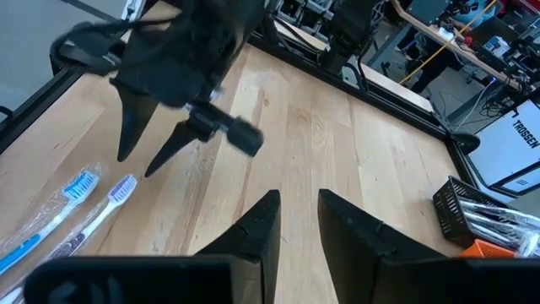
Operator: Cutting away the image from the top down, is the blue handle at [8, 261] gone before the toothbrush at [78, 191]?
Robot: no
Operator: If the blue handle at [8, 261] were pushed directly toward the centre of the photo, which way would it move in the image, right or left?
Robot: right
Operator: Suppose a grasp at the current spot misses the blue handle at [8, 261]. Seen from the camera, which side of the blue handle at [8, 261] did the empty grasp land on, right or left?
Robot: right
